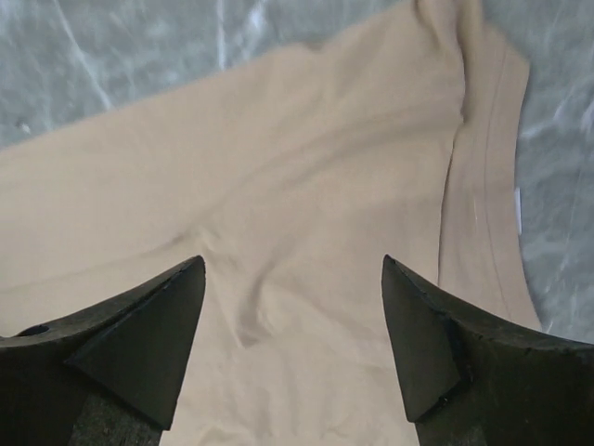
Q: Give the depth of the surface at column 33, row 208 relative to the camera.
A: approximately 33.8cm
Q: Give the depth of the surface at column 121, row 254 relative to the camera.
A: approximately 32.3cm
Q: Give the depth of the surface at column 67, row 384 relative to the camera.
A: approximately 6.4cm
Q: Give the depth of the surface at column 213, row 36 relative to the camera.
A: approximately 25.8cm
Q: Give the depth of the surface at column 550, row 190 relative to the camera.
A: approximately 22.5cm
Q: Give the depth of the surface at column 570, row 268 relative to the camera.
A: approximately 23.2cm
